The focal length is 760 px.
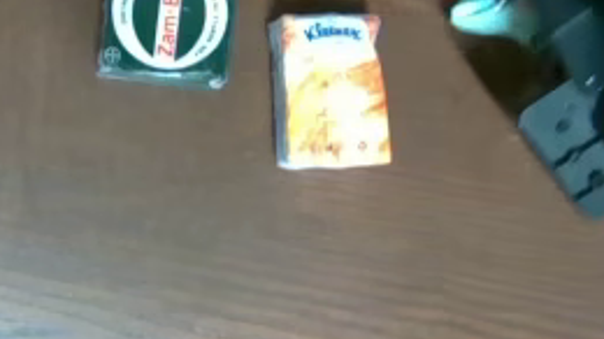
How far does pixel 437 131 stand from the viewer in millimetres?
416

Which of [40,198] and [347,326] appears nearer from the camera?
[40,198]

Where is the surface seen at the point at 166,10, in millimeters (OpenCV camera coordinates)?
(-65, -76, 352)

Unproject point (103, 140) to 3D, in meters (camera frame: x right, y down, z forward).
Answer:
(-0.099, -0.014, 0.365)

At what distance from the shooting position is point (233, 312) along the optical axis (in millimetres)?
382

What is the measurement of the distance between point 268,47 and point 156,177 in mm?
88

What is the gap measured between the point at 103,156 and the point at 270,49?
0.329 ft

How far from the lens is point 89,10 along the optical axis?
0.365m

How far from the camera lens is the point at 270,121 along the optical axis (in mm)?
390

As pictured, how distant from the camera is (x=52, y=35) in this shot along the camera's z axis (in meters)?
0.359

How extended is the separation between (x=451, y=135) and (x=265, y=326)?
13.9cm

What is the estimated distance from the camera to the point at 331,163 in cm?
36.9

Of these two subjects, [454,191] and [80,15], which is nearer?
[80,15]

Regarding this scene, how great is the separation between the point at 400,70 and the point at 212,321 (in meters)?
0.162

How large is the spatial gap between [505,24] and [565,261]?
0.130 metres

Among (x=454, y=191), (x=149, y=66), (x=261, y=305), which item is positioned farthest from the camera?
(x=454, y=191)

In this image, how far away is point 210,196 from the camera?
1.247 feet

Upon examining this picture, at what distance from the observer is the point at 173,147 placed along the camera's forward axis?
375mm

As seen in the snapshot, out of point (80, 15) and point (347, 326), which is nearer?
point (80, 15)

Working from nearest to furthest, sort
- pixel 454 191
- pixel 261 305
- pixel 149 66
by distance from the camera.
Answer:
pixel 149 66
pixel 261 305
pixel 454 191

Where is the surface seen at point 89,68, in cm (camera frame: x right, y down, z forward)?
(-10.6, -5.0, 36.4)

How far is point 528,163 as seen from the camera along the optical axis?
429 millimetres

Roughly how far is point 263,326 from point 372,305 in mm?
58
